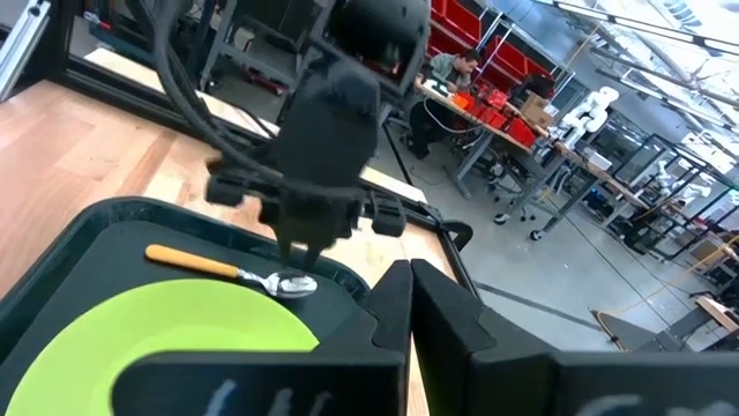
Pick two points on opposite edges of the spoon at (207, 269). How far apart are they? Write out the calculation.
Real size ≈ 18.5 cm
Edges: (146, 257), (315, 291)
Size in the image = √((315 − 146)² + (291 − 257)²) = 172 px
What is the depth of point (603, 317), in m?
3.077
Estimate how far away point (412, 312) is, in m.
0.083
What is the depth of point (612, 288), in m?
3.850
